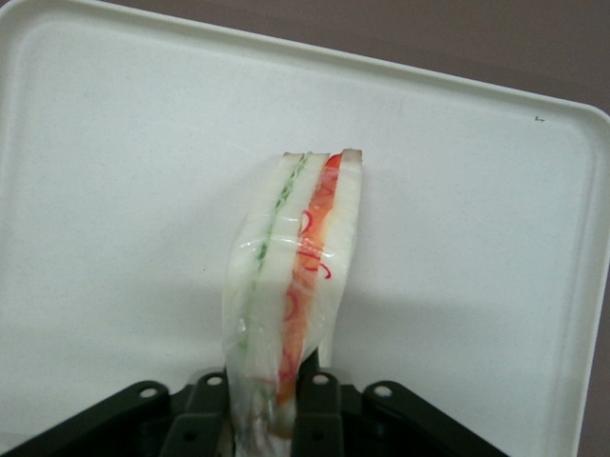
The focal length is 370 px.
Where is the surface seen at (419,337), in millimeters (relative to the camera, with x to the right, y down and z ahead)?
(70, 65, 230)

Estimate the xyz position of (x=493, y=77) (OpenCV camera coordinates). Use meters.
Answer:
(0.119, -0.100, 0.235)

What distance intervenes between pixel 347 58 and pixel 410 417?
197 millimetres

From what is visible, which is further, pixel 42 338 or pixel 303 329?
pixel 42 338

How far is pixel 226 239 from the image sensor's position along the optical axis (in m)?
0.219

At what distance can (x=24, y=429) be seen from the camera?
0.689ft

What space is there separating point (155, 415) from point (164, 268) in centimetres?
12.3

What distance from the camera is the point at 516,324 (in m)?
0.236

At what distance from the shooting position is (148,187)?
215mm

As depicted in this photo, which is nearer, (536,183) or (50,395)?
(50,395)

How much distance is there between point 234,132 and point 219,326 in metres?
0.115

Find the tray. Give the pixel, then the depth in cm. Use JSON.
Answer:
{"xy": [114, 190], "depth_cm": 21.3}

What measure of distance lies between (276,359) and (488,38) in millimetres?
237

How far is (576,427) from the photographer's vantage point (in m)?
0.238

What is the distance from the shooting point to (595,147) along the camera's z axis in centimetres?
23.9

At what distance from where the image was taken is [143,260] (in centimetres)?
21.5

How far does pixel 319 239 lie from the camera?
0.472 ft

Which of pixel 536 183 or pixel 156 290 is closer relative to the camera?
pixel 156 290
